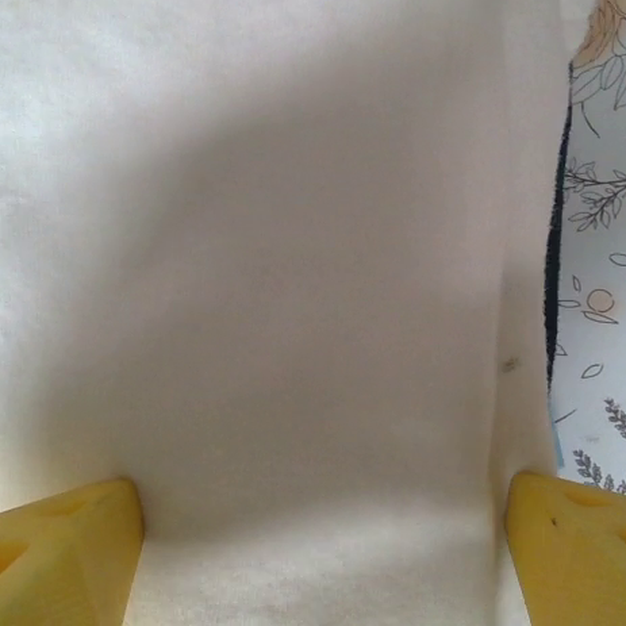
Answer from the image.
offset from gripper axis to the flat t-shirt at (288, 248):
0.01 m to the left and 0.04 m up.
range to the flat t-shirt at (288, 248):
0.10 m.
